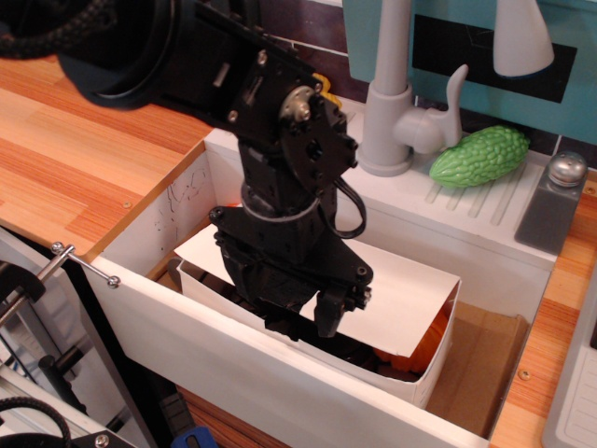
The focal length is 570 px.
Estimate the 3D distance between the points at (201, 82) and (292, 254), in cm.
13.3
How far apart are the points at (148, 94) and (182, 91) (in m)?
0.025
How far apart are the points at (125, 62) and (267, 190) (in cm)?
12.1
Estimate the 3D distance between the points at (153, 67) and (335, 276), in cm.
17.4
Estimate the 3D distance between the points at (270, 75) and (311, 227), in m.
0.116
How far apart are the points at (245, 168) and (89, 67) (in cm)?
12.6
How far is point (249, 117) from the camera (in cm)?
20.6
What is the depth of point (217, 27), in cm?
18.2
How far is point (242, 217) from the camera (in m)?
0.331
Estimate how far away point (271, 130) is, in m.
0.221
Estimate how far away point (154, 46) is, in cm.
15.3
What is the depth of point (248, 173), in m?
0.271
